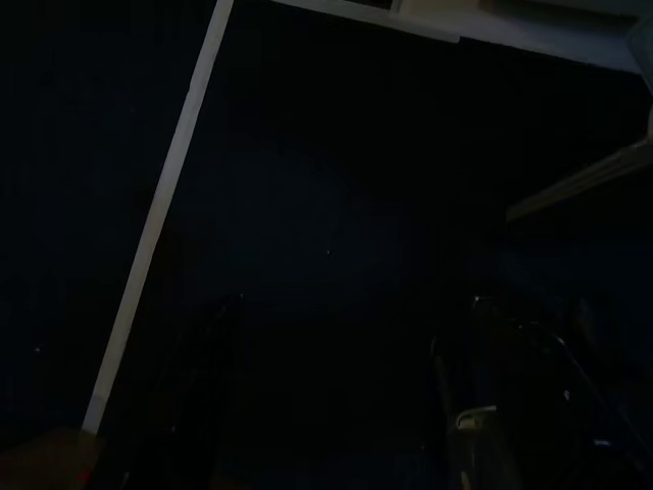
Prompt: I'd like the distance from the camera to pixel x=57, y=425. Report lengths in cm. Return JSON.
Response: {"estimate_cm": 69.0}

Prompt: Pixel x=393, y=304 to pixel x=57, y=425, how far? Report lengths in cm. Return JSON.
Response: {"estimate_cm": 59.3}

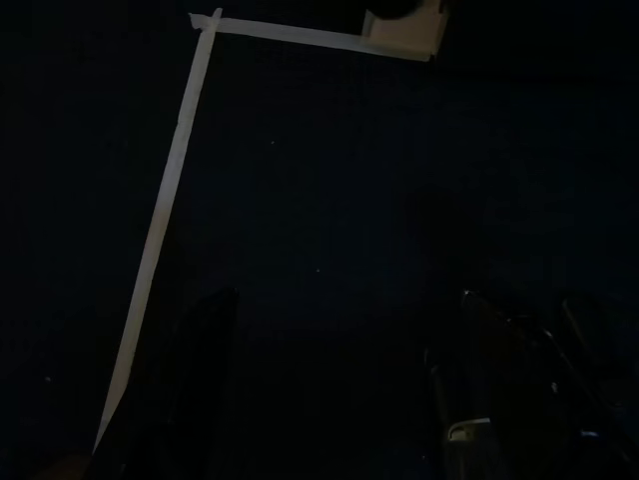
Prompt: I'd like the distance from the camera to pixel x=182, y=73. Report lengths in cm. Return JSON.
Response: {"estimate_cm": 78.4}

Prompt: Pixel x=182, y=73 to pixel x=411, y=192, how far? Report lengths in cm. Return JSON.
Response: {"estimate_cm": 49.4}

